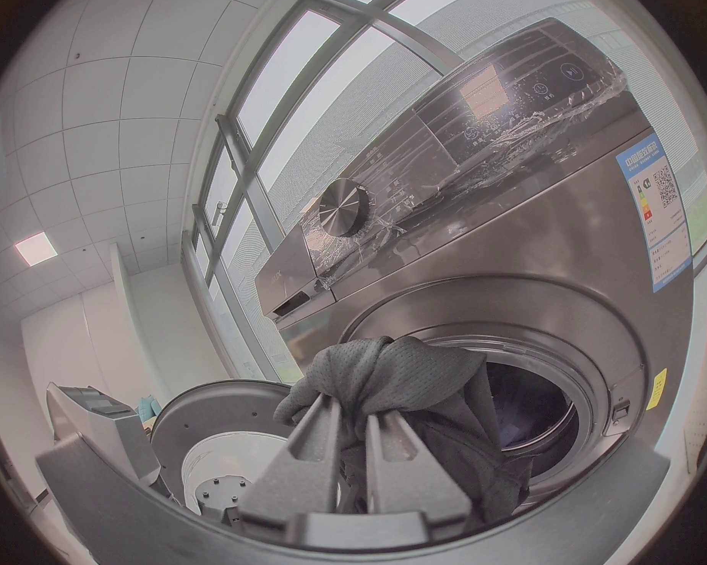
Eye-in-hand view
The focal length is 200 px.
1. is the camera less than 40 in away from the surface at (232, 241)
No.
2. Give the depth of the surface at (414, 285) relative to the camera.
7.3 in.
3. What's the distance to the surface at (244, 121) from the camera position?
55.7 in.
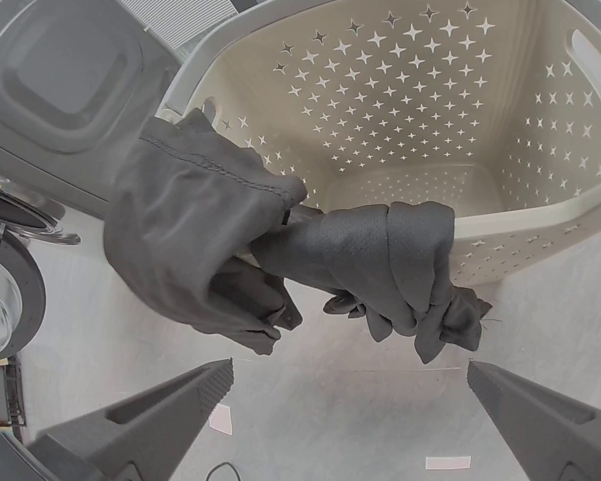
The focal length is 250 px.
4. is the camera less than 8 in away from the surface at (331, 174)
No.
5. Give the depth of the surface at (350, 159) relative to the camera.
17.7 in.
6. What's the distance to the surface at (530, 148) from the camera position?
8.7 in.
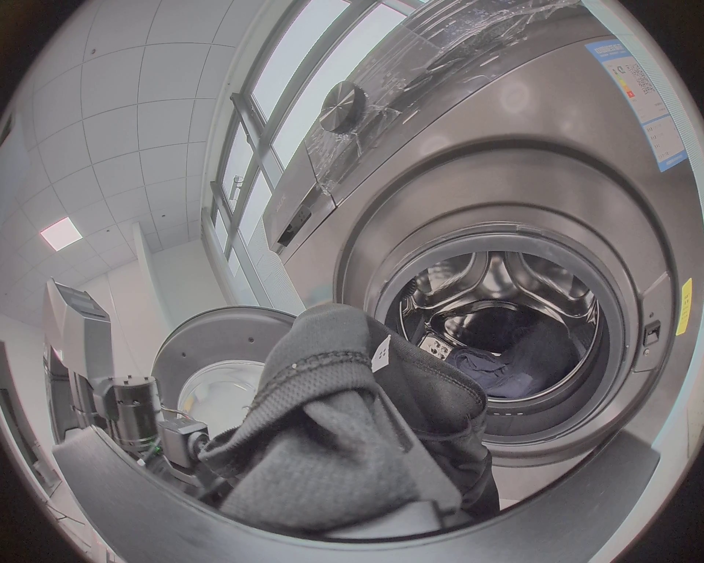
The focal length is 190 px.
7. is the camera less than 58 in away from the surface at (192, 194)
No.
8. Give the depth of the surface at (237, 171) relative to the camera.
74.6 in.
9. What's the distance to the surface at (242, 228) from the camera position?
93.5 in.
